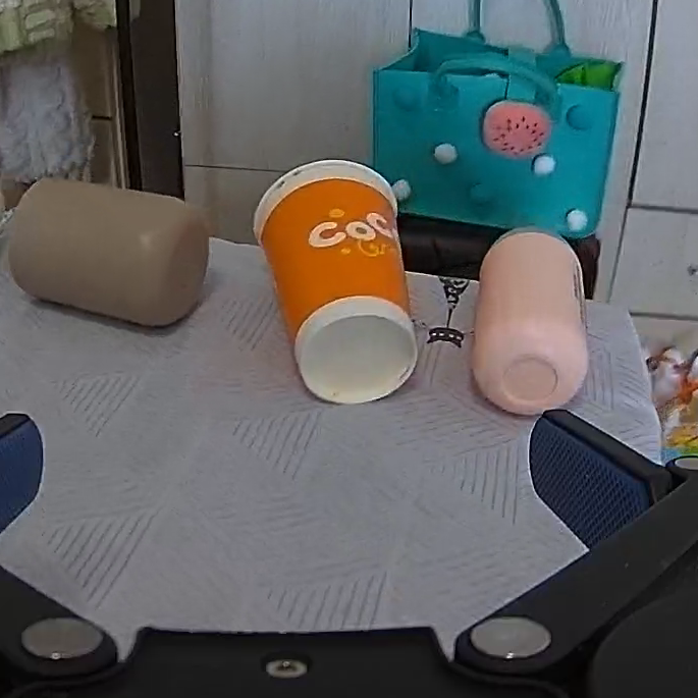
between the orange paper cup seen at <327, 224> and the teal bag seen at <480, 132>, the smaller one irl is the orange paper cup.
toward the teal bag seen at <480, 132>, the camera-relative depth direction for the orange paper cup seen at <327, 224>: farther
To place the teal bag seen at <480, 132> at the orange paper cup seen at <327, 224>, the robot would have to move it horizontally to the left in the image.
